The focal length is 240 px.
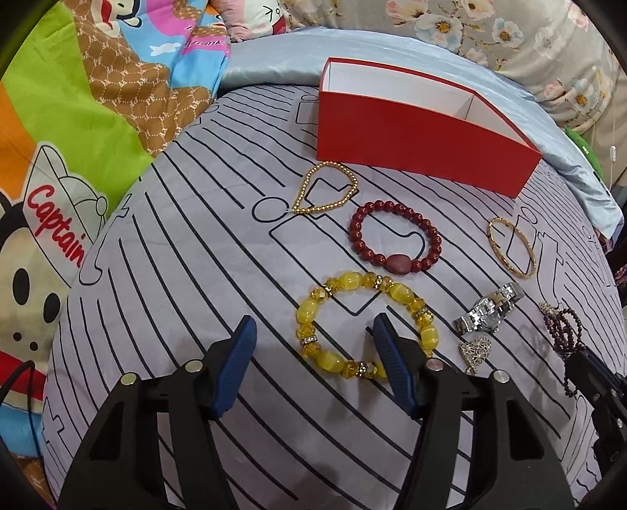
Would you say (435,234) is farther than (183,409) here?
Yes

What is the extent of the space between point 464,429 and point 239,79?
1.612 ft

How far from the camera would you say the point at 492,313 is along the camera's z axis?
0.398 feet

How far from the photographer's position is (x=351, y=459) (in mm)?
85

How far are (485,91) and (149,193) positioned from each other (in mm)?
733

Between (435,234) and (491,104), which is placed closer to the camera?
(435,234)

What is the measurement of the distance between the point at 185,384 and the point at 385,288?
0.369 ft

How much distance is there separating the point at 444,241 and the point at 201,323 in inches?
6.67

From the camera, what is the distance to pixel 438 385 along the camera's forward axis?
6.2cm

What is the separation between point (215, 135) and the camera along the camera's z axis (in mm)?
225

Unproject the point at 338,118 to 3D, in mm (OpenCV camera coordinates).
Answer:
(19, -105, 164)

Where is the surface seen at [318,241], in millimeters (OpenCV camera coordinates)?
(3, -8, 153)

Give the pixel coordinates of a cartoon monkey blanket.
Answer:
(78, 130)

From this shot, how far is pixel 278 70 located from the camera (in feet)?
0.973

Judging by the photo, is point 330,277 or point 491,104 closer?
point 330,277

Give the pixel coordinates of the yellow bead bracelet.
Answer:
(366, 326)

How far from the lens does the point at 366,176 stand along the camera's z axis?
0.191 m

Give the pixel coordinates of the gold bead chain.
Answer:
(325, 194)

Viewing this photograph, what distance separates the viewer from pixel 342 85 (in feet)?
0.921

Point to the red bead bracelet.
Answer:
[396,243]

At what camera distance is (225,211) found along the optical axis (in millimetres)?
164
